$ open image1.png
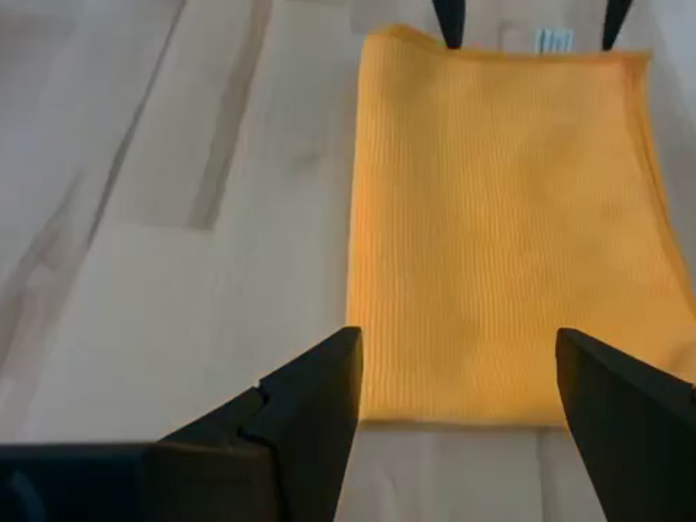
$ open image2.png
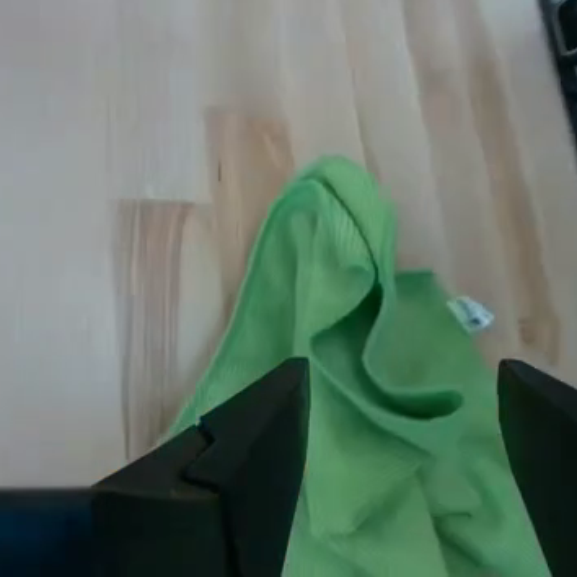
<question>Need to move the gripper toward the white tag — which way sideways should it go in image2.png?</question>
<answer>right</answer>
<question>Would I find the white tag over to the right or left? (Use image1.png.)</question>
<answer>right</answer>
